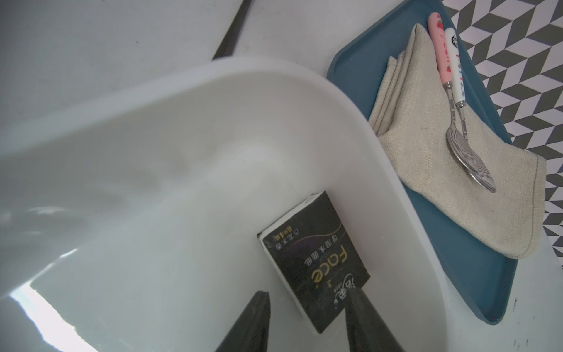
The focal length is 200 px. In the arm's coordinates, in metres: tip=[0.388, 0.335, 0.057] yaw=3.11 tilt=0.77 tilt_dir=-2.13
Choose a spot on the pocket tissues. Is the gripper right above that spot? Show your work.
Pocket tissues: pixel (314, 258)
Where the gripper would land: (285, 288)
Offset right in the picture: about 0.017 m
Offset up in the picture: about 0.013 m
Picture right, in the arm's axes = (cos(yaw), sin(yaw)) = (cos(3.11), sin(3.11)) = (-1.000, 0.032)
Picture up, in the arm's axes = (-sin(yaw), cos(yaw)) = (-0.032, -1.000)
Move = offset right * picture right + offset up * picture up = 0.017 * (-1.000, 0.032) + 0.013 * (-0.032, -1.000) = (-0.017, -0.012) m
Goal = tip + move = (0.388, 0.335) + (-0.017, -0.012) = (0.371, 0.323) m
Length of the move = sqrt((-0.017)^2 + (-0.012)^2) = 0.021 m
Lined up (within 0.02 m)? 0.021 >= 0.02, so no
